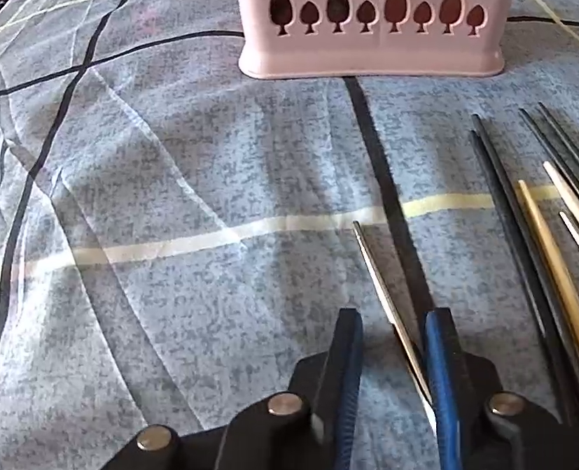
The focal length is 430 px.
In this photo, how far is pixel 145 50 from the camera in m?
0.243

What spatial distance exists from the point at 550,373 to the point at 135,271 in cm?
14.1

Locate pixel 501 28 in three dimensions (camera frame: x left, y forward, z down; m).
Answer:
(-0.105, 0.184, -0.108)

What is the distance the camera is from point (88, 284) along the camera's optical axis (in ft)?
0.478

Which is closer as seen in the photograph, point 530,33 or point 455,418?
point 455,418

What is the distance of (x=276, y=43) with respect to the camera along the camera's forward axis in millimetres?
203

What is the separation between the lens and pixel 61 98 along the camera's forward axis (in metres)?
0.224

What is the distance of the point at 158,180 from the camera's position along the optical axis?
17.1 cm

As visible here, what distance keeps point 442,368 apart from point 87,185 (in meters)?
0.158

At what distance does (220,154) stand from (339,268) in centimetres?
7.4

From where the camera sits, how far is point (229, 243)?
15.0cm

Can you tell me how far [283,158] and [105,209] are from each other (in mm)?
77

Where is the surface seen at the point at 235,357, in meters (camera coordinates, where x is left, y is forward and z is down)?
(0.017, 0.126, 0.036)

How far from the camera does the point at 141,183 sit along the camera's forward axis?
17.2 centimetres

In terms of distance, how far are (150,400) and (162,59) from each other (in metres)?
0.190

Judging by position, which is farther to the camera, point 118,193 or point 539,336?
point 118,193

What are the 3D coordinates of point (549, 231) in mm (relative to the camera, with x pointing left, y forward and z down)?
(-93, 136, -1)

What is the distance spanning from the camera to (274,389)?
0.119 m

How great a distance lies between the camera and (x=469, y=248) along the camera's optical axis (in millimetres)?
138

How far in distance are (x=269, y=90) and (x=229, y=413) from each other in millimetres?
147

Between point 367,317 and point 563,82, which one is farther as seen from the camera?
point 563,82

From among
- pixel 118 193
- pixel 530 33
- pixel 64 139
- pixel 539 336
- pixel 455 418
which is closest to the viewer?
pixel 455 418

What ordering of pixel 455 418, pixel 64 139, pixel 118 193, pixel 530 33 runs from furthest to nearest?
pixel 530 33 > pixel 64 139 > pixel 118 193 > pixel 455 418
